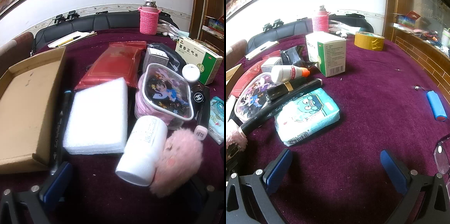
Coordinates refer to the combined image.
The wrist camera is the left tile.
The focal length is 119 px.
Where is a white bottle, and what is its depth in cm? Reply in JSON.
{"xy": [143, 152], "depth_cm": 9.0}
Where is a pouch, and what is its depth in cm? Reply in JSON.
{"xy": [166, 94], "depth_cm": 12.8}
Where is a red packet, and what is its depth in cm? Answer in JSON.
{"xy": [116, 63], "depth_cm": 15.7}
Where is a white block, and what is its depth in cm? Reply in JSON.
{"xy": [98, 117], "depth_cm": 11.4}
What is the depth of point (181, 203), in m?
0.089
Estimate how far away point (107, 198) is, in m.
0.094
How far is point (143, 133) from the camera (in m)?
0.098
